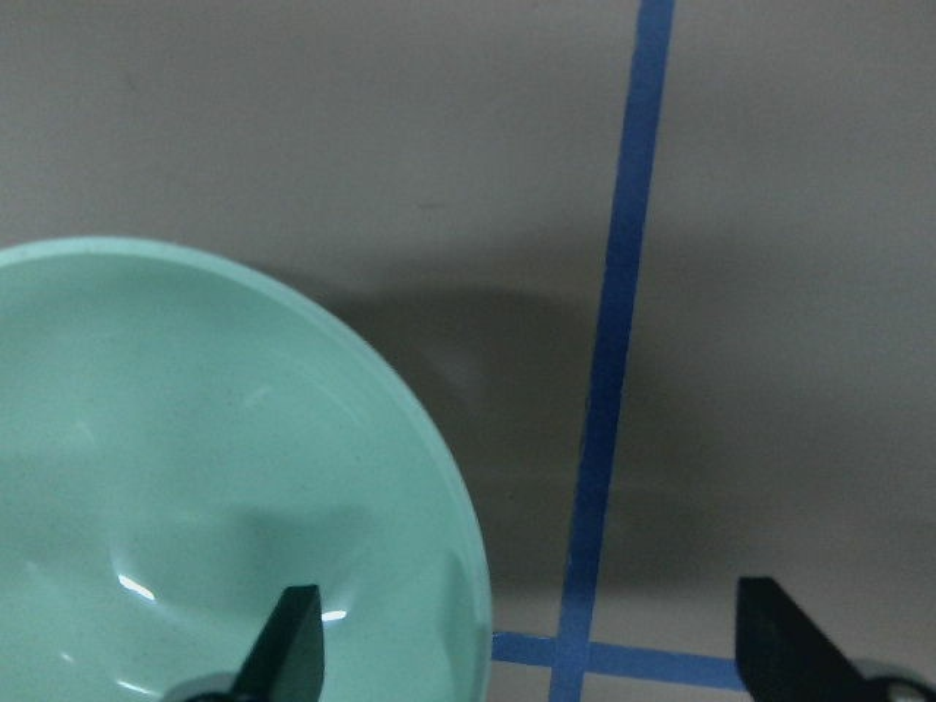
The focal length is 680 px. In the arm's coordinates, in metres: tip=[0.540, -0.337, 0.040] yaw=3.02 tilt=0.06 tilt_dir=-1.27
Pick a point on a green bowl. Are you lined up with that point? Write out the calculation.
Green bowl: pixel (220, 468)
Spot straight below the gripper: (518, 539)
Gap right in the picture ≈ -0.085 m
Gap up in the picture ≈ 0.025 m
Picture right, in the arm's axes = (cos(yaw), sin(yaw)) = (cos(3.02), sin(3.02)) = (-0.993, 0.121)
Picture up, in the arm's axes = (-sin(yaw), cos(yaw)) = (-0.121, -0.993)
Move = gap right × picture right + gap up × picture up = -0.085 × (-0.993, 0.121) + 0.025 × (-0.121, -0.993) = (0.081, -0.035) m
Target = tip + move = (0.540, -0.337) + (0.081, -0.035) = (0.621, -0.372) m
Length of the move = √(0.081² + (-0.035)²) = 0.088 m
Lined up (within 0.02 m)? 0.088 ≥ 0.02, so no
